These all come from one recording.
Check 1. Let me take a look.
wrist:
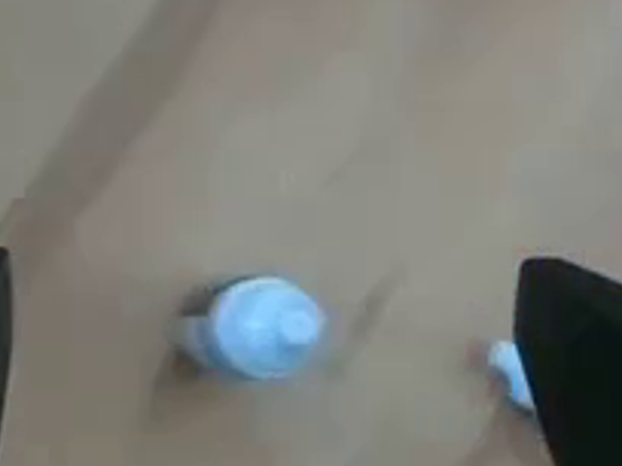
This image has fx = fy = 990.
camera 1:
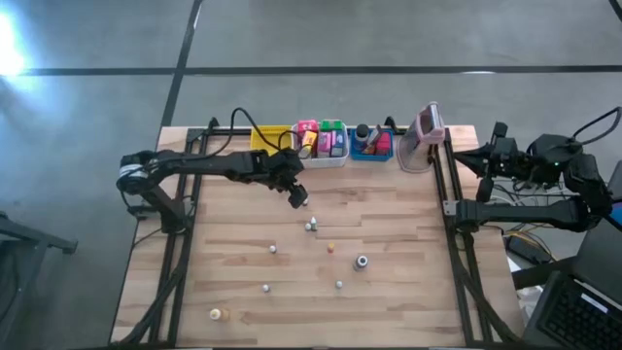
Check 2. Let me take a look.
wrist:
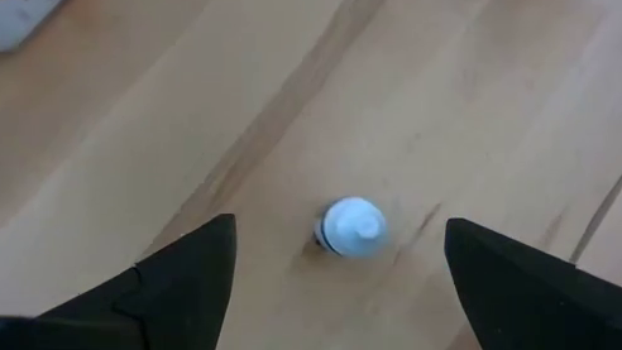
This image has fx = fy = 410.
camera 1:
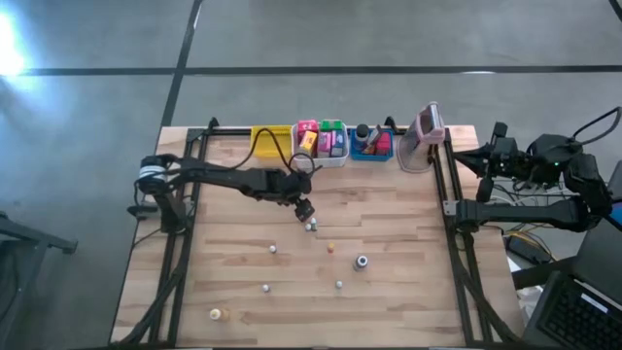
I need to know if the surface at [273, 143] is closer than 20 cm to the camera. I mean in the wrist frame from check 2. Yes
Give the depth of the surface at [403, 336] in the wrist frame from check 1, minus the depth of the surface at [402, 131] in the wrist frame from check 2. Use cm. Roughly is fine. 6 cm
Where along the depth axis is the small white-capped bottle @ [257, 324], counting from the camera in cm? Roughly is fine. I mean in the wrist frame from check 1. 17 cm
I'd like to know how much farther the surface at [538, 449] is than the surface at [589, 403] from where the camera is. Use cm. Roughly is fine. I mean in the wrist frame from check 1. 13 cm
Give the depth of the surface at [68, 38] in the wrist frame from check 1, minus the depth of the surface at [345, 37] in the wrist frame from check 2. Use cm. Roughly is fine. 4 cm
